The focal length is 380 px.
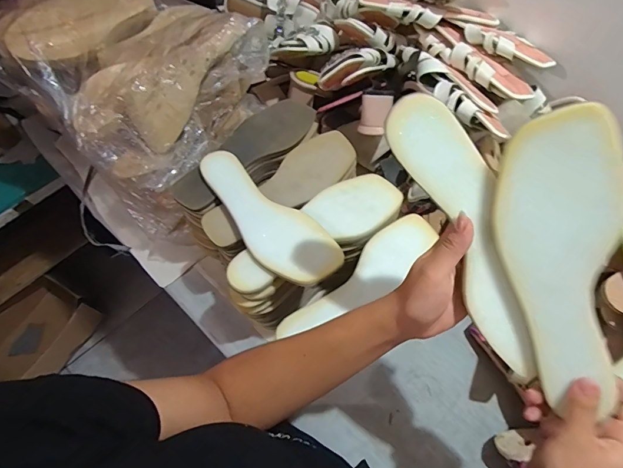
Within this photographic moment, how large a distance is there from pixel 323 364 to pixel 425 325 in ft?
0.323

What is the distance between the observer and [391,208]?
509 mm

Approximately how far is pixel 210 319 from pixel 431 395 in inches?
14.20

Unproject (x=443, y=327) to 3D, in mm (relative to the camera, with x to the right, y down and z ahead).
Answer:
(111, 78, 313)

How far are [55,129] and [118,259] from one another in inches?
29.25

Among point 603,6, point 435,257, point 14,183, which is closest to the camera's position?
point 435,257

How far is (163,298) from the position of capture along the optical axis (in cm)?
146.7

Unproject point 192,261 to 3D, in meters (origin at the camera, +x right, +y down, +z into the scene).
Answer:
(-0.201, 0.048, 0.674)

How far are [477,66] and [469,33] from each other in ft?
0.232

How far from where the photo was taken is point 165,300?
145.8cm

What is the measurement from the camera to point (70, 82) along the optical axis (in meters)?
0.590

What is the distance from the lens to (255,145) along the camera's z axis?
1.867 ft

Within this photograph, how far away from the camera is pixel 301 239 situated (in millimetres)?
470

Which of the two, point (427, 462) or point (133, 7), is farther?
point (133, 7)

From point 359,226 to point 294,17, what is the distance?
63.2 centimetres

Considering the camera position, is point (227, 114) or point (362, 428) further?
point (227, 114)

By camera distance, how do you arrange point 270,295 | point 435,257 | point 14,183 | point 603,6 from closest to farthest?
point 435,257
point 270,295
point 603,6
point 14,183

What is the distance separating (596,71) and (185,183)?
0.660m

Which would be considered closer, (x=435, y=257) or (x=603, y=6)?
(x=435, y=257)

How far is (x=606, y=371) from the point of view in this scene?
27.6 centimetres

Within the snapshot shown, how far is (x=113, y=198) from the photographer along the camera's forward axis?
0.757 m

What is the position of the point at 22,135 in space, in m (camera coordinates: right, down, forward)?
(-0.763, -0.263, 1.080)

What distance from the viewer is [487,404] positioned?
0.554m
